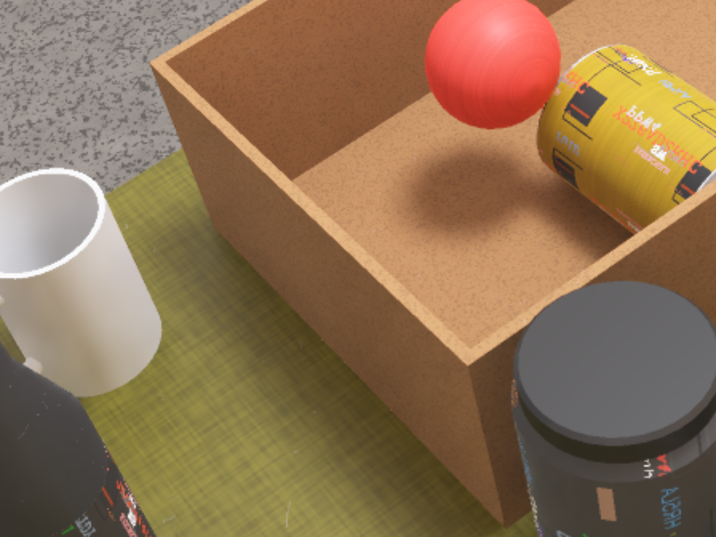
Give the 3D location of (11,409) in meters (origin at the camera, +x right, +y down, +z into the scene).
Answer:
(-0.126, 0.051, 0.557)

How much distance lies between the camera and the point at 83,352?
2.491 feet

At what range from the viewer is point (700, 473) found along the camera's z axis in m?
0.553

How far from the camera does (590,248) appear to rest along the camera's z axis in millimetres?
780

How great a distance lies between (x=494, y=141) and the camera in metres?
0.844

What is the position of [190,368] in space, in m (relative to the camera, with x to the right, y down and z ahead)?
(-0.085, 0.051, 0.784)

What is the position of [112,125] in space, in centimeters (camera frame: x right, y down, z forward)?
(-31.2, -18.2, 195.3)

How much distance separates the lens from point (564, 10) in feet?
2.968

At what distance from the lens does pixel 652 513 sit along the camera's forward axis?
22.01 inches

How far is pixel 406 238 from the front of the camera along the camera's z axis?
0.809m

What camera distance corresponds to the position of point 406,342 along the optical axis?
0.651 metres

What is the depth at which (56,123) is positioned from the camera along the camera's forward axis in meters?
1.977
